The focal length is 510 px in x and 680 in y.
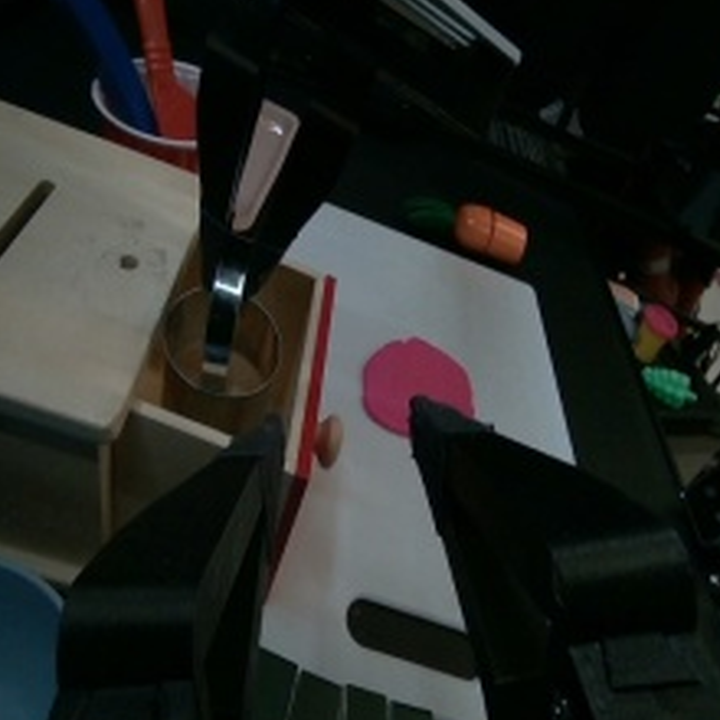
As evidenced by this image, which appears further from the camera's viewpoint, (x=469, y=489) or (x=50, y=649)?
(x=50, y=649)

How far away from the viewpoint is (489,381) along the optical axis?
1.342 ft

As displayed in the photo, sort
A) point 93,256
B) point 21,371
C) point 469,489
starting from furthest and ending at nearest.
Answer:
point 93,256 → point 21,371 → point 469,489

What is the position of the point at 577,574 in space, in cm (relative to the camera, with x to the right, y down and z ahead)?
(3.1, 2.3, 7.4)

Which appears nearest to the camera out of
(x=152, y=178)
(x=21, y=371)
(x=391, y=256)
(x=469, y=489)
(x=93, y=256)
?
(x=469, y=489)

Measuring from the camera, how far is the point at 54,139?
0.260 m

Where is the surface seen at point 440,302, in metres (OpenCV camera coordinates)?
(0.069, -0.037, 0.448)

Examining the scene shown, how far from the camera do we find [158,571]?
0.245 ft

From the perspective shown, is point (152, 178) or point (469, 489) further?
point (152, 178)

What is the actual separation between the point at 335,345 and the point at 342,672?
17.6cm

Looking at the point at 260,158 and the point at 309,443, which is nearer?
the point at 309,443

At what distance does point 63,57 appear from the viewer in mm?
497

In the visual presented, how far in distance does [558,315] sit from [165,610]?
1.601 feet

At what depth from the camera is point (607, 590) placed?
0.074 metres

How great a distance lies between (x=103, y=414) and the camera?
0.596 feet

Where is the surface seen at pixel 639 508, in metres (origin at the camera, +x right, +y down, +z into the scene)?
(0.044, 0.018, 0.083)

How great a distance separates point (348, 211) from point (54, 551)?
33.7cm

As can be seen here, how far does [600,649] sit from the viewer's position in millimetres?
73

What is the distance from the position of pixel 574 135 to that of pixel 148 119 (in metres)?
0.661

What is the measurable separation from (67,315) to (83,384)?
0.095ft

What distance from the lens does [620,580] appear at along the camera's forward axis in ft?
0.243

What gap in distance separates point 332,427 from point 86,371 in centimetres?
12.0

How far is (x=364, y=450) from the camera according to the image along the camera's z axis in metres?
0.330
